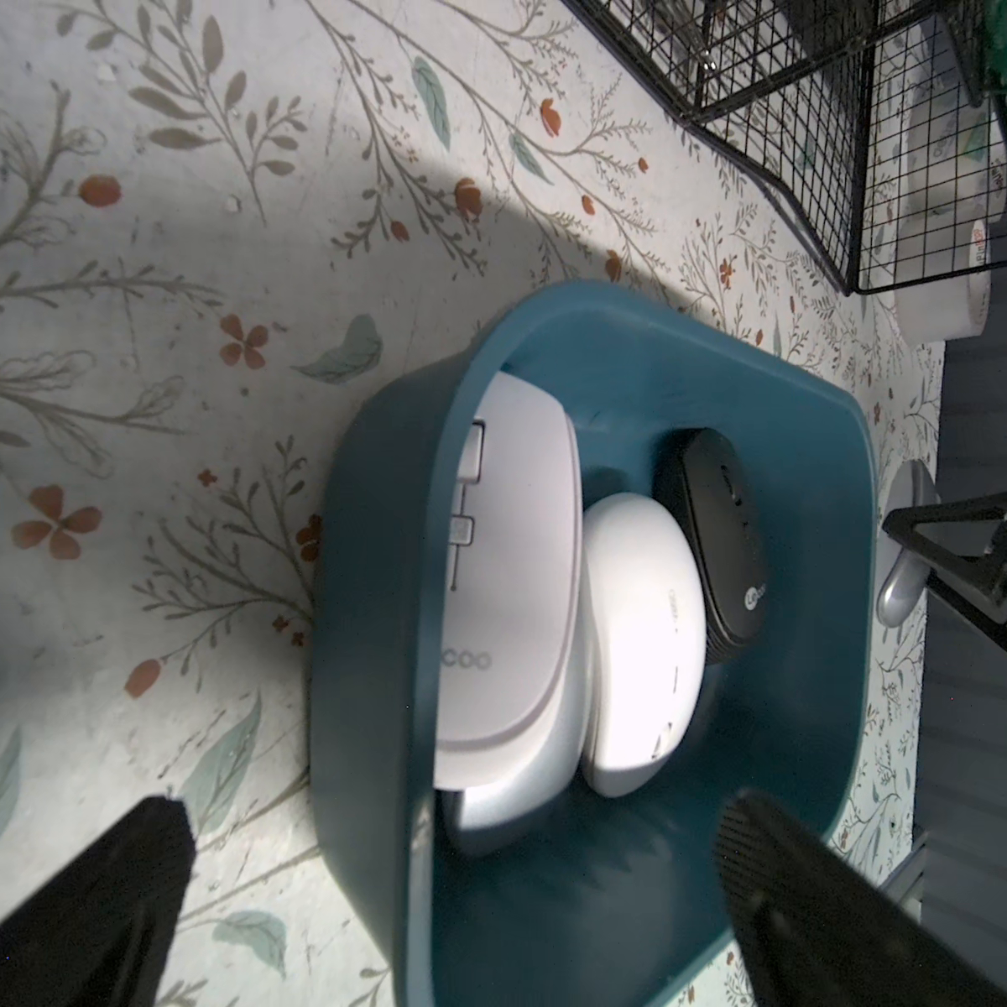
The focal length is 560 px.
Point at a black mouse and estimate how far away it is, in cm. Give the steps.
Pixel: (701, 487)
Opposite edges: (683, 431), (750, 644)
Apparent span = √((750 - 683)² + (644 - 431)²) = 223 px
Physical span ≈ 9.0 cm
Depth = focal length · physical span / apparent span = 560 · 9.0 / 223 = 22.6 cm
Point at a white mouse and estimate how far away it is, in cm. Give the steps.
Pixel: (640, 575)
Opposite edges: (642, 496), (644, 783)
Apparent span = √((644 - 642)² + (783 - 496)²) = 287 px
Physical span ≈ 10.4 cm
Depth = focal length · physical span / apparent span = 560 · 10.4 / 287 = 20.3 cm
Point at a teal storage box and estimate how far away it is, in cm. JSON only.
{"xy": [590, 914], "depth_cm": 16.6}
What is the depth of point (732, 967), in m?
0.321
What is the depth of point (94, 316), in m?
0.117
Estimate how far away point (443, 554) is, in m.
0.093
